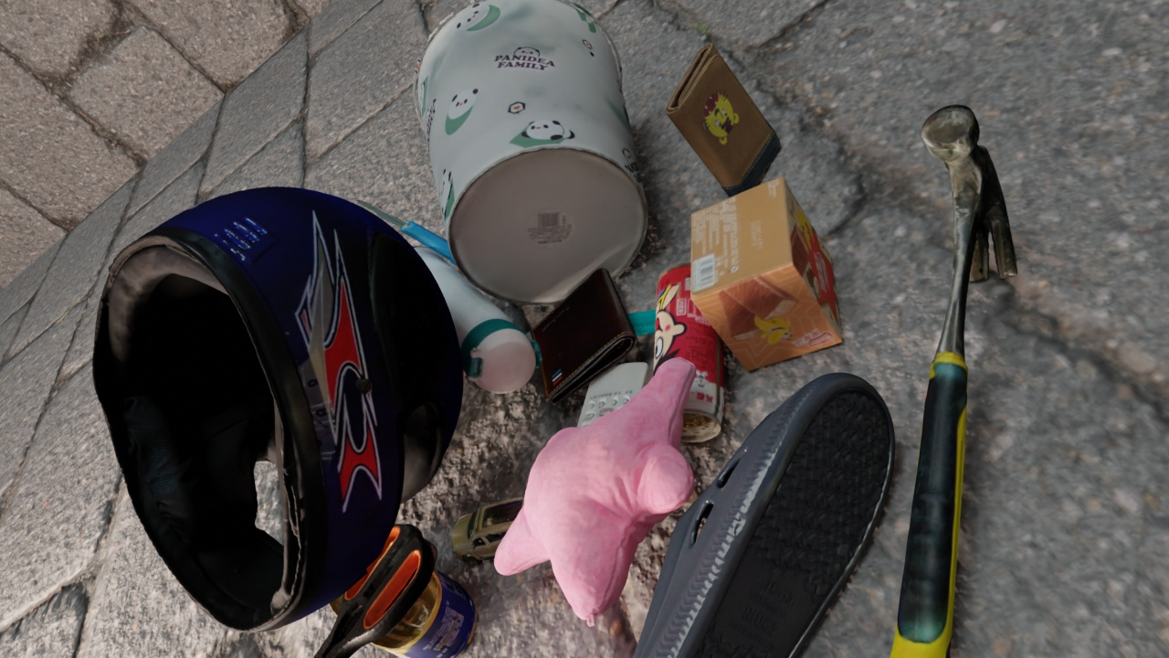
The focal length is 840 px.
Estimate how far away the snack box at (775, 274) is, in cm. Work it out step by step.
Edges: (734, 195), (789, 359)
Actual size parallel to the image plane ≈ 12.8 cm
Size in the image = √((789 − 734)² + (359 − 195)²) = 173 px
Distance from the camera = focal length × actual size / size in the image = 840 × 12.8 / 173 = 62.2 cm
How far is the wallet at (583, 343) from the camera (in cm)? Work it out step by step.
Edges: (604, 268), (551, 402)
Actual size parallel to the image plane ≈ 12.9 cm
Size in the image = √((604 − 551)² + (402 − 268)²) = 144 px
Distance from the camera = focal length × actual size / size in the image = 840 × 12.9 / 144 = 75.2 cm
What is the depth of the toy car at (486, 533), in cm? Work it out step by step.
Edges: (454, 554), (522, 498)
Actual size parallel to the image plane ≈ 7.1 cm
Size in the image = √((522 − 454)² + (554 − 498)²) = 88 px
Distance from the camera = focal length × actual size / size in the image = 840 × 7.1 / 88 = 67.8 cm
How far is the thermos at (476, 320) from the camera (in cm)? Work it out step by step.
Edges: (438, 254), (496, 394)
Actual size parallel to the image plane ≈ 14.4 cm
Size in the image = √((496 − 438)² + (394 − 254)²) = 152 px
Distance from the camera = focal length × actual size / size in the image = 840 × 14.4 / 152 = 79.6 cm
